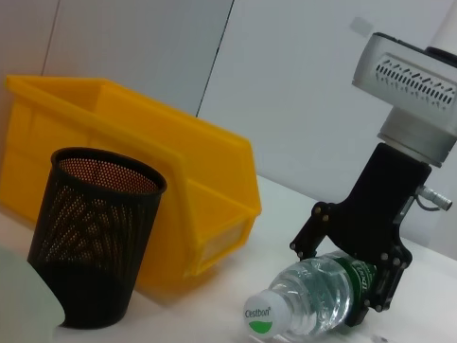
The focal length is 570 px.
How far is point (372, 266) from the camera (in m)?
0.491
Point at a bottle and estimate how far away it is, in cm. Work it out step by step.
Location: (314, 293)
Edge pixels: (295, 263), (326, 330)
Span in pixels = √((326 − 295)² + (330 − 263)²) = 74 px
True span ≈ 5.6 cm
Distance from the camera = focal length × true span ÷ span in pixels = 570 × 5.6 ÷ 74 = 43.1 cm
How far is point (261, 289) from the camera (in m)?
0.534
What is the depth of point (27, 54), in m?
0.525
